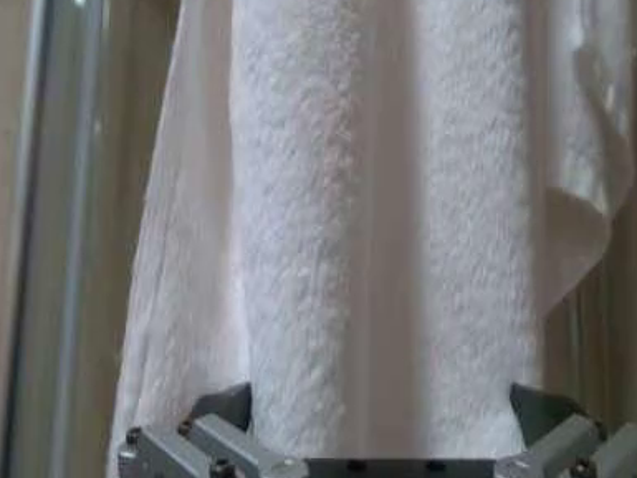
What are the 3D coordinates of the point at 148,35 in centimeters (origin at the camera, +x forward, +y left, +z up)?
(97.6, 29.6, 27.0)

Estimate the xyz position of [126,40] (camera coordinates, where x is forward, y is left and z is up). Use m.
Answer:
(0.955, 0.326, 0.257)

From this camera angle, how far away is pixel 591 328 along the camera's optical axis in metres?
0.861

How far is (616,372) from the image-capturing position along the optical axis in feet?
2.707

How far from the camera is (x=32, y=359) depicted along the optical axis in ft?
1.614

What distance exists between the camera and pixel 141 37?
38.23 inches

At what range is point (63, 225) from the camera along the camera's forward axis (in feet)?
1.592

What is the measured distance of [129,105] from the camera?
949mm

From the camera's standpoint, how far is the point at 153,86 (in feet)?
3.174

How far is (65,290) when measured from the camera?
1.505 ft

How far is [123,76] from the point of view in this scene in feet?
3.107
